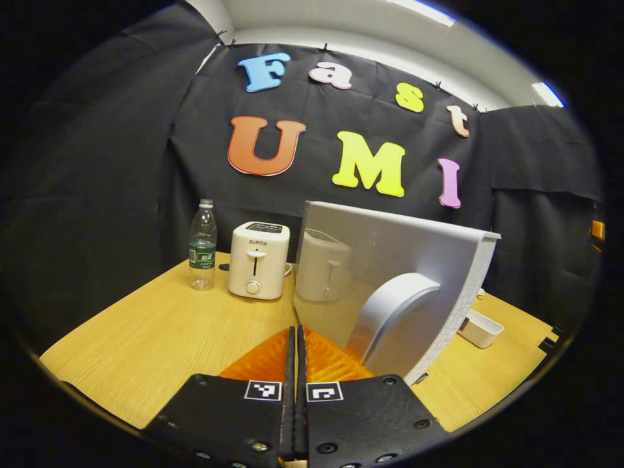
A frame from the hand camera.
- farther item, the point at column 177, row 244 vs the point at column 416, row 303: The point at column 177, row 244.
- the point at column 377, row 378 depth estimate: 6.6cm.
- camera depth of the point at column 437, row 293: 10.0cm.
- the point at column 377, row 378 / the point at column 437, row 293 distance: 6.4cm.
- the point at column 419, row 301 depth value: 10.2cm.
